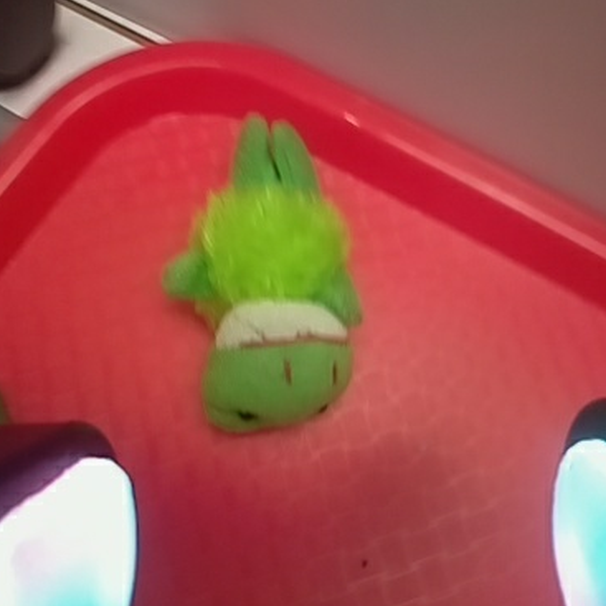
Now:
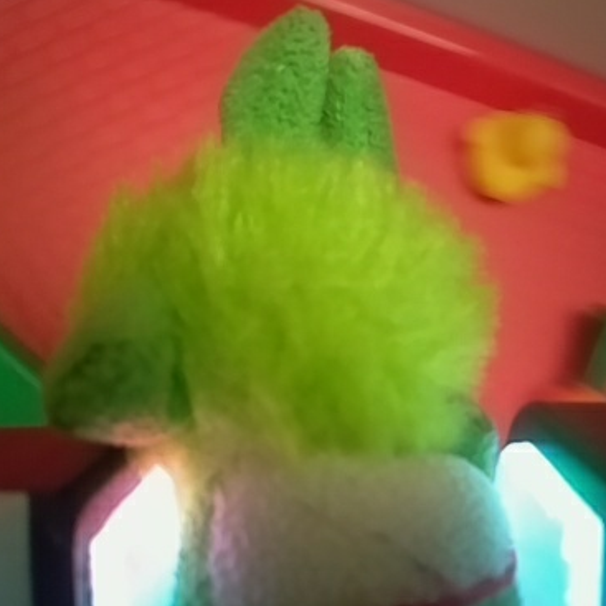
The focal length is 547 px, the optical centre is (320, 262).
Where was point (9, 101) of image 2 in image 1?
[126, 223]
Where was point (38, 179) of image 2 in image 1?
[126, 310]
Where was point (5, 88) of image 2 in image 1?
[127, 209]
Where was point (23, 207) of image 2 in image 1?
[100, 335]
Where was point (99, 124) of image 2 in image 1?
hidden
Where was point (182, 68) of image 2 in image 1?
hidden
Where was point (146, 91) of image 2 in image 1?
hidden
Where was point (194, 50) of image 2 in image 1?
hidden
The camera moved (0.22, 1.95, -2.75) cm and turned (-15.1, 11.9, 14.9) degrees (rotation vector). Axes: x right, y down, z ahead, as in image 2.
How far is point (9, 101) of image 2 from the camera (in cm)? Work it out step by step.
In image 1: (126, 223)
Lens distortion: too large to triangulate
Estimated depth ≈ 17.4 cm
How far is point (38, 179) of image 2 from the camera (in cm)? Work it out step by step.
In image 1: (126, 310)
Lens distortion: small
With the camera's turn undone = (126, 310) rotated by (15.1, -11.9, -14.9) degrees = (-11, 233)
Shift in y = 233 - 179 = 54 px
Pixels from centre = 233 - 262 = -29 px
Depth = (focal length · move down - pixels from centre · move ahead) / shift = (547 · 1.95 - (-29) · (-2.75)) / 54 = (1066.65 - 79.75) / 54 = 986.9 / 54 = 18.3 cm
